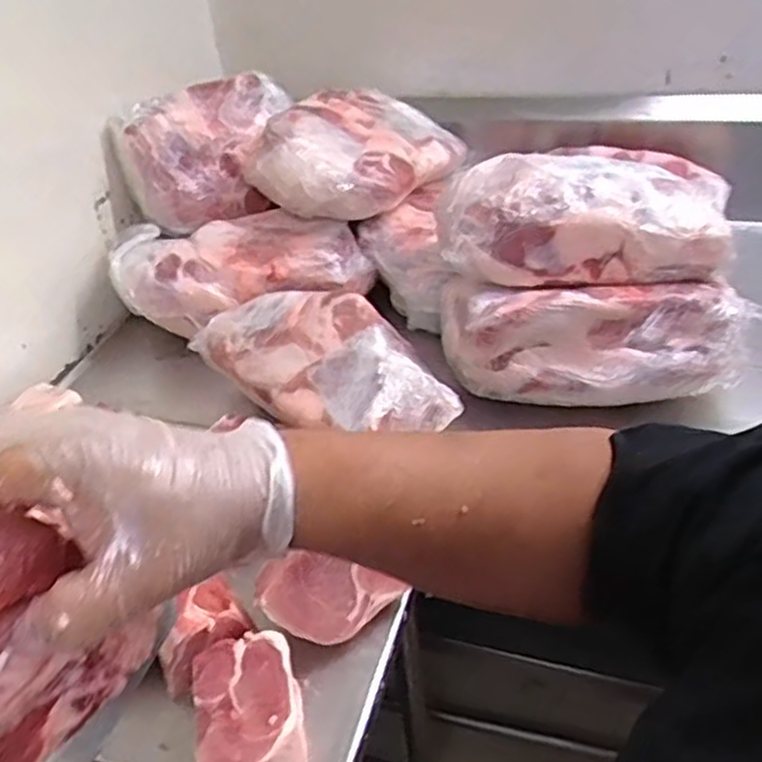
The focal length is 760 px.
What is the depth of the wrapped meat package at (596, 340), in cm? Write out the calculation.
Edges: (441, 340), (745, 344)
Real span ≈ 38.6 cm
Apparent span = sqrt((745 - 441)^2 + (344 - 340)^2) = 304 px
Distance = focal length * real span / apparent span = 760 * 38.6 / 304 = 96.5 cm
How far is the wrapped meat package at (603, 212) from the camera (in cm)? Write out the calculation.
Edges: (436, 220), (727, 220)
Real span ≈ 37.4 cm
Apparent span = 727 - 436 = 291 px
Distance = focal length * real span / apparent span = 760 * 37.4 / 291 = 97.7 cm
